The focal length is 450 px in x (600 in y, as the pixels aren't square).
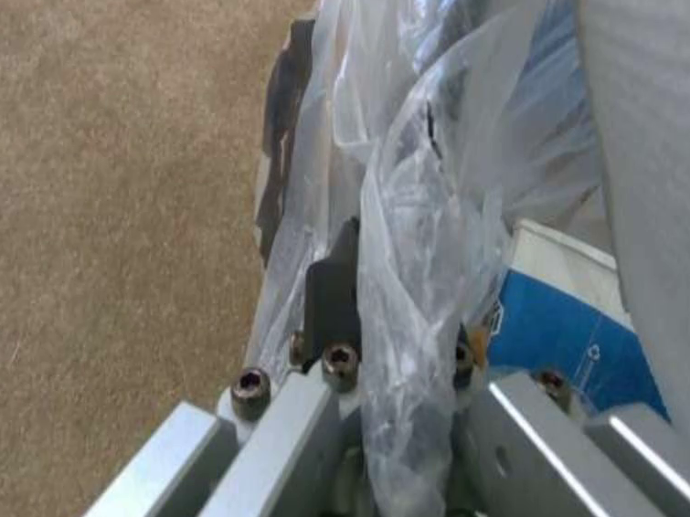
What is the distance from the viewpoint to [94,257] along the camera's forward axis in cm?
36.1

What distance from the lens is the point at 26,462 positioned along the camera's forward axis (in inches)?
11.61

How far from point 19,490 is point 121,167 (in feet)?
0.687

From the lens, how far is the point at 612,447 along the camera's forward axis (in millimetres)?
81

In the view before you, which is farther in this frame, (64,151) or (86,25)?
(86,25)

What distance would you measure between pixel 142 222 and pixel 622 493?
388mm

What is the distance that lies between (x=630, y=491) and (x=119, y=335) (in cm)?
35.3

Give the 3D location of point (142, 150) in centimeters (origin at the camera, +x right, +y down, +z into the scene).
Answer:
(-18.9, -7.6, 41.1)

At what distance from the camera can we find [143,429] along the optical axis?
12.80 inches

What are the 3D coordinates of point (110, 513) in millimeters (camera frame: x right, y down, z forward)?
(-35, 28, 65)

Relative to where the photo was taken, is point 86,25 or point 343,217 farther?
point 86,25

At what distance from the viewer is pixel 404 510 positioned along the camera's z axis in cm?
9.2

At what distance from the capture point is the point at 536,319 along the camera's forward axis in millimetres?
233

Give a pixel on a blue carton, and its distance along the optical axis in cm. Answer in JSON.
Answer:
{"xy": [564, 343], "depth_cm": 22.8}

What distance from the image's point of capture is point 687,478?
71mm

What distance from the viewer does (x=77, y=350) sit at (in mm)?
331

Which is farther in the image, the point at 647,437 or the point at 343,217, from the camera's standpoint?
the point at 343,217

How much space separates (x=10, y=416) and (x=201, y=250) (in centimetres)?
16.6
